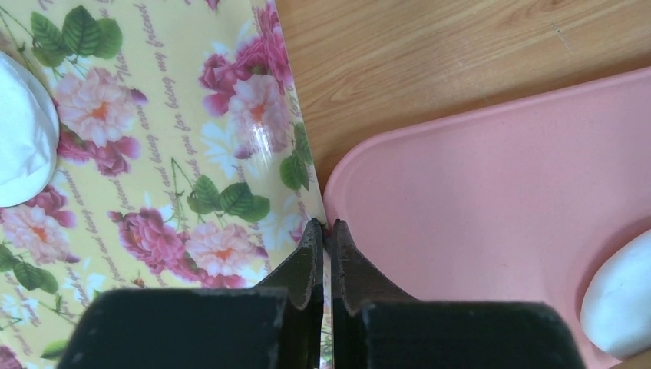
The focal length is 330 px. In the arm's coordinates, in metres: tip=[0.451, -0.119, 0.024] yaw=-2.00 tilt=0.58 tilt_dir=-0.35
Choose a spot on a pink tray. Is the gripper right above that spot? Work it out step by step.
Pink tray: at (491, 199)
Going straight down, the gripper lands at: (329, 219)
Gap right in the picture ≈ 0.075 m
Gap up in the picture ≈ 0.012 m
Picture right, in the arm's axes = (cos(yaw), sin(yaw)) = (cos(-2.00), sin(-2.00)) = (-0.416, -0.909)
Picture up, in the arm's axes = (-sin(yaw), cos(yaw)) = (0.909, -0.416)
Move = gap right × picture right + gap up × picture up = 0.075 × (-0.416, -0.909) + 0.012 × (0.909, -0.416) = (-0.020, -0.073) m
Goal = tip + move = (0.451, -0.119) + (-0.020, -0.073) = (0.431, -0.192) m
Distance to move = √((-0.020)² + (-0.073)²) = 0.076 m
Lined up (within 0.02 m)? 0.076 ≥ 0.02, so no
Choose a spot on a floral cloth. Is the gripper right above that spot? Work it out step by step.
Floral cloth: at (177, 204)
Going straight down, the gripper lands at: (329, 219)
Gap right in the picture ≈ -0.070 m
Gap up in the picture ≈ 0.007 m
Picture right, in the arm's axes = (cos(yaw), sin(yaw)) = (cos(-2.00), sin(-2.00)) = (-0.416, -0.909)
Picture up, in the arm's axes = (-sin(yaw), cos(yaw)) = (0.909, -0.416)
Move = gap right × picture right + gap up × picture up = -0.070 × (-0.416, -0.909) + 0.007 × (0.909, -0.416) = (0.035, 0.061) m
Goal = tip + move = (0.451, -0.119) + (0.035, 0.061) = (0.486, -0.058) m
Distance to move = √(0.035² + 0.061²) = 0.070 m
Lined up (within 0.02 m)? 0.070 ≥ 0.02, so no
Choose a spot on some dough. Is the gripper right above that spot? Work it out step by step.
Dough: at (28, 117)
Going straight down, the gripper lands at: (329, 219)
Gap right in the picture ≈ -0.123 m
Gap up in the picture ≈ 0.047 m
Picture right, in the arm's axes = (cos(yaw), sin(yaw)) = (cos(-2.00), sin(-2.00)) = (-0.416, -0.909)
Picture up, in the arm's axes = (-sin(yaw), cos(yaw)) = (0.909, -0.416)
Move = gap right × picture right + gap up × picture up = -0.123 × (-0.416, -0.909) + 0.047 × (0.909, -0.416) = (0.094, 0.092) m
Goal = tip + move = (0.451, -0.119) + (0.094, 0.092) = (0.545, -0.027) m
Distance to move = √(0.094² + 0.092²) = 0.132 m
Lined up (within 0.02 m)? 0.132 ≥ 0.02, so no
